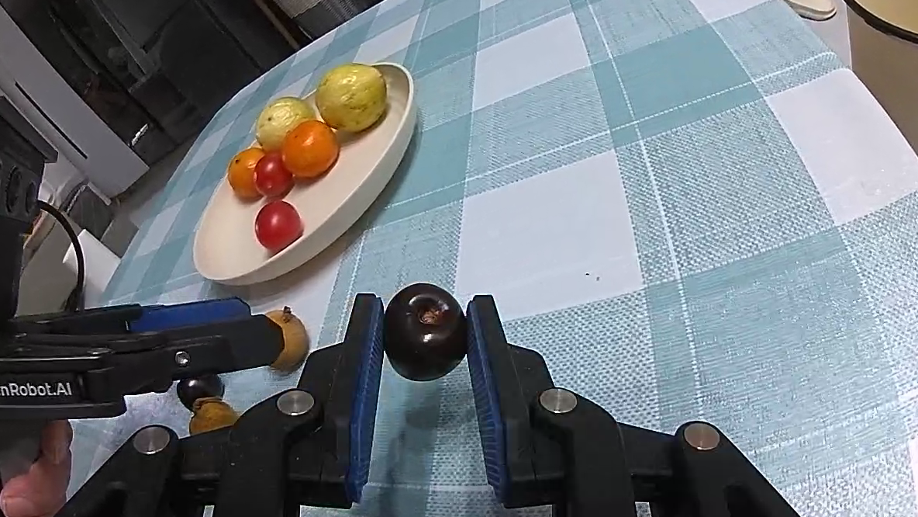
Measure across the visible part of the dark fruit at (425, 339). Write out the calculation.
Real size ≈ 2.5 cm
Edges: (425, 283), (425, 379)
Apparent size = 379 − 283 = 96 px
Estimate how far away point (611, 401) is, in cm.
12.8
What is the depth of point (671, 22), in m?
0.23
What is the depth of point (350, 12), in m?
1.83
